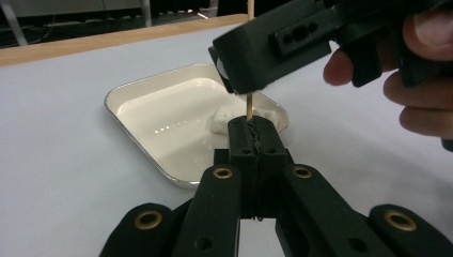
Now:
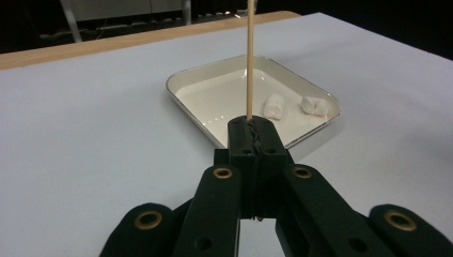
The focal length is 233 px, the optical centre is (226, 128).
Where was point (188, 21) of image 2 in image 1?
[148, 20]
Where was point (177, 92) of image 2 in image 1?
[120, 108]
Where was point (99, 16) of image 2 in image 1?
[46, 12]
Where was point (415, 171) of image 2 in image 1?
[356, 180]
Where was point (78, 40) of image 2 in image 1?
[21, 39]
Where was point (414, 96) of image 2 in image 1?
[357, 102]
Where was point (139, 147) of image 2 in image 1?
[70, 175]
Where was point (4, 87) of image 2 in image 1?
out of view
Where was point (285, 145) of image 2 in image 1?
hidden
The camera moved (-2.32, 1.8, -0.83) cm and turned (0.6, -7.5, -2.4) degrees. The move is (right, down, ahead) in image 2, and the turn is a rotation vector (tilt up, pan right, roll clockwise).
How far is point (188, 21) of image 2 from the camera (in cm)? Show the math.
Match in image 1: (148, 20)
Lens distortion: small
Corrected for the turn = (148, 20) rotated by (-0.6, 7.5, 2.4) degrees = (185, 24)
Disparity in x = 185 - 188 = -3 px, too small to triangulate
Depth ~ 170.4 cm
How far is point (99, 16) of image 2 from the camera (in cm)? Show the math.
Match in image 1: (46, 12)
Lens distortion: small
Corrected for the turn = (46, 12) rotated by (-0.6, 7.5, 2.4) degrees = (96, 18)
Disparity in x = 96 - 99 = -3 px, too small to triangulate
Depth ~ 145.2 cm
